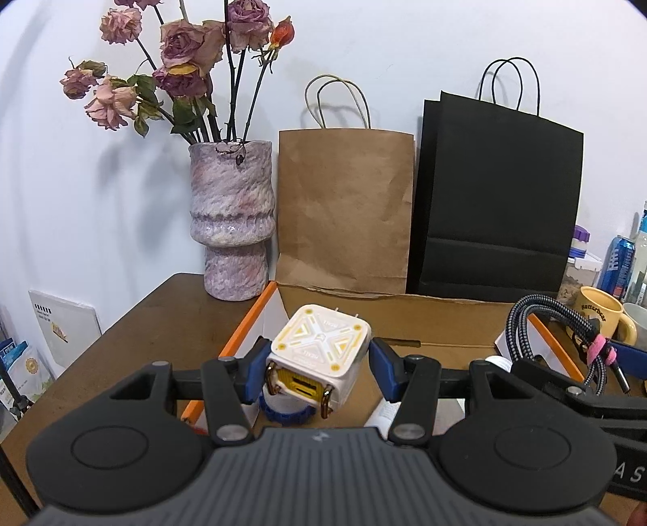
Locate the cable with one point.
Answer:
(566, 320)

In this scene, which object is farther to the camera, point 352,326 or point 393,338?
point 393,338

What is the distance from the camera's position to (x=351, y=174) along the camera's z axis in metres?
0.423

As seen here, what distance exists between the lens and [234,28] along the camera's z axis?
0.243 metres

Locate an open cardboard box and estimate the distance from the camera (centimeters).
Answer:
[404, 320], 36.7 centimeters

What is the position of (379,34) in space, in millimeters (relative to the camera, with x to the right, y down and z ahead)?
(96, -391, 382)

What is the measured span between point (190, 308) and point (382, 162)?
14.26 inches

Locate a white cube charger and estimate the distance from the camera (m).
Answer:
(319, 348), 0.135 m

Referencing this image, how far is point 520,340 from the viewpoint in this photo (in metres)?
0.141

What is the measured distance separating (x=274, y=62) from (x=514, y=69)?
1.404 ft

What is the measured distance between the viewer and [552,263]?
0.372 metres

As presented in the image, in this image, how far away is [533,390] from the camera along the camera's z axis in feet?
0.226

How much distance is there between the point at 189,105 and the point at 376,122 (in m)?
0.291

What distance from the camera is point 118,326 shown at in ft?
1.199

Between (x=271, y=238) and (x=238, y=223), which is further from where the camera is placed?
(x=271, y=238)

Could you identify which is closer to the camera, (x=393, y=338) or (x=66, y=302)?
(x=393, y=338)

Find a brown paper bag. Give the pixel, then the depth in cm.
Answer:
[343,210], 43.7 cm

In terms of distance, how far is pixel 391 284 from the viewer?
45.1 cm

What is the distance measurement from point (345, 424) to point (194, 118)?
1.398 ft

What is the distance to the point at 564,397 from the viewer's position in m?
0.069

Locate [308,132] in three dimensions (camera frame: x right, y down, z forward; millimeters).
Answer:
(-20, -207, 423)
